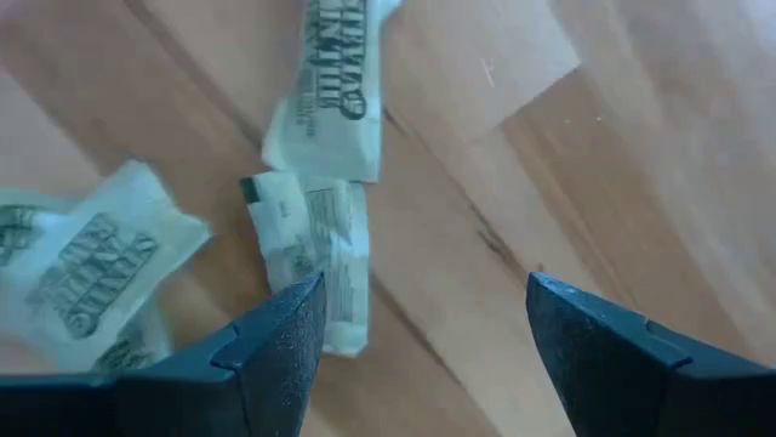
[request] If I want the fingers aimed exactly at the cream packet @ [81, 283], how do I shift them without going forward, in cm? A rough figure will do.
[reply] 10 cm to the left, 0 cm up.
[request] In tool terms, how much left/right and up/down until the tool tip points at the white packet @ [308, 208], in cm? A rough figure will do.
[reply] 3 cm to the left, 2 cm up.
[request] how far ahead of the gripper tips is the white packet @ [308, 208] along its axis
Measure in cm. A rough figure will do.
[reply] Approx. 1 cm.
